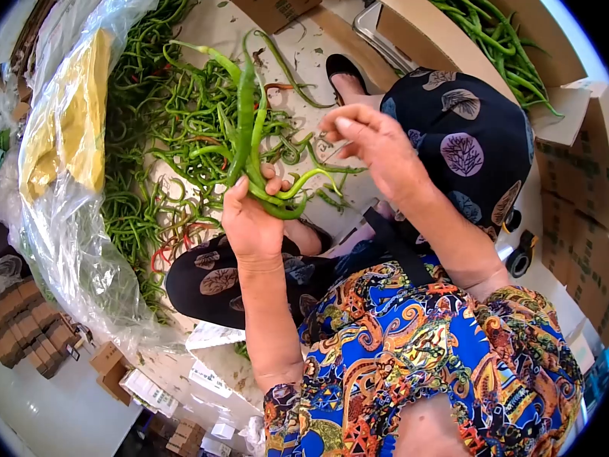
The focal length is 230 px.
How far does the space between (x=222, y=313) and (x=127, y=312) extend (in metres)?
0.881

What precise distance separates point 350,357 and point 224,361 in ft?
2.400

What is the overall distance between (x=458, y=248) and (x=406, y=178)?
12.5 cm

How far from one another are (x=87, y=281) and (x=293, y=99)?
104.6 centimetres

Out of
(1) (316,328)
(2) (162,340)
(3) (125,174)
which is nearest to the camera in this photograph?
(1) (316,328)

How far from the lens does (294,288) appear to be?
0.433 meters

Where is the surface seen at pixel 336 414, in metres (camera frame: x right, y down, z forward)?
(0.039, 0.200, 0.192)

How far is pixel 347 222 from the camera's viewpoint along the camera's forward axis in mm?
663

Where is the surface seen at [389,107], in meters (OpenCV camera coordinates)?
(0.146, -0.202, 0.337)

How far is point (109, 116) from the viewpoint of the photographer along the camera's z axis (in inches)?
19.10

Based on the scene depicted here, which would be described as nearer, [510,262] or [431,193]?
[431,193]

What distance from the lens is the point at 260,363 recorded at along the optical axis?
313 mm

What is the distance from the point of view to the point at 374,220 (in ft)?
1.596

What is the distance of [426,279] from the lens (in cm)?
30.6

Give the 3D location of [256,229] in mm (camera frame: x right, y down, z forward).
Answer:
(-59, 1, 286)

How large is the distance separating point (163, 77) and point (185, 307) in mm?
644

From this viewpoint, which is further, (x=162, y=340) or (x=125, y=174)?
(x=162, y=340)

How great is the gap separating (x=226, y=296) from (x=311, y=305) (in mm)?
164

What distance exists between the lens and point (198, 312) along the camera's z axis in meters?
0.321

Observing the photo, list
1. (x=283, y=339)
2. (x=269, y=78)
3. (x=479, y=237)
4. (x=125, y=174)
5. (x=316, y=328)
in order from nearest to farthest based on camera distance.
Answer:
(x=479, y=237)
(x=283, y=339)
(x=316, y=328)
(x=269, y=78)
(x=125, y=174)

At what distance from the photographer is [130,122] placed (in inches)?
21.83

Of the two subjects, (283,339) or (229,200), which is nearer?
(229,200)

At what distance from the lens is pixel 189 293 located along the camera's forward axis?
31.8cm
